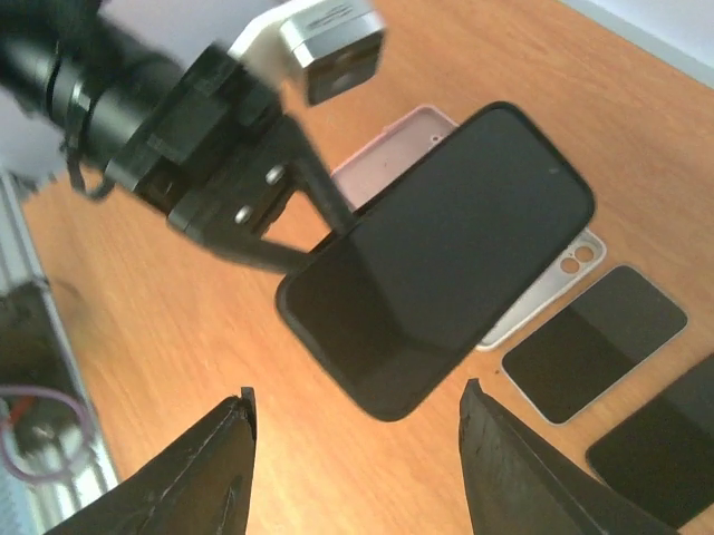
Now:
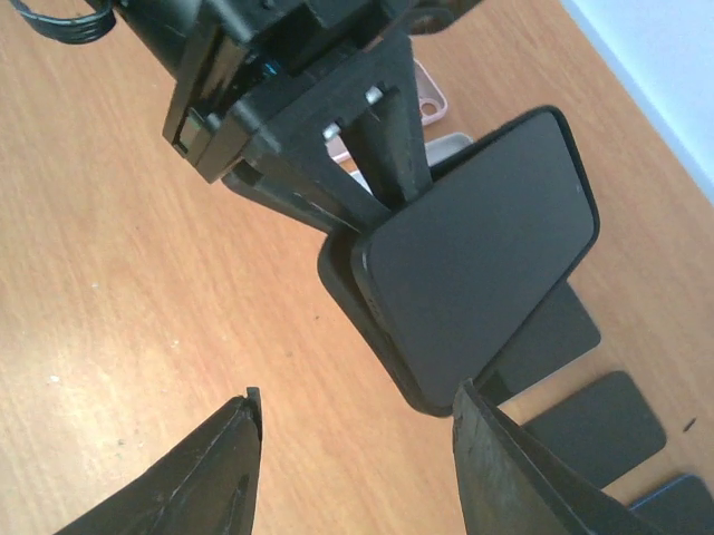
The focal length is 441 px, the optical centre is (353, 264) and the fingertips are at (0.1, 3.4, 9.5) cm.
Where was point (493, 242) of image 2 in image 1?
[442, 250]
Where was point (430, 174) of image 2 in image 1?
[353, 213]
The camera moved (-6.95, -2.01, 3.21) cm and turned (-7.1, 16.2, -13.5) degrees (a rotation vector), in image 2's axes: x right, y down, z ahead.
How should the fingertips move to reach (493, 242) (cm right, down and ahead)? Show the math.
In image 1: (442, 250)
Lens distortion: small
Corrected for the turn = (442, 250) rotated by (7.1, -16.2, 13.5) degrees = (325, 202)
Parallax in x = 325 - 493 = -168 px
Pixels from centre = 325 - 353 = -28 px
Depth = (focal length * move right - pixels from centre * move ahead) / parallax = (441 * (-6.95) - (-28) * 3.21) / (-168) = (-3064.95 - (-89.88)) / (-168) = -2975.07 / (-168) = 17.7 cm
Right of the camera = (x - centre x) * depth / focal length = (493 - 353) * 17.7 / 441 = 5.6 cm
Down from the camera = (y - centre y) * depth / focal length = (242 - 264) * 17.7 / 441 = -0.9 cm
Offset = (right, down, depth) - fingertips = (5.6, -0.9, 17.7) - (0.1, 3.4, 9.5) = (5.5, -4.3, 8.2) cm
Between the fingers? no
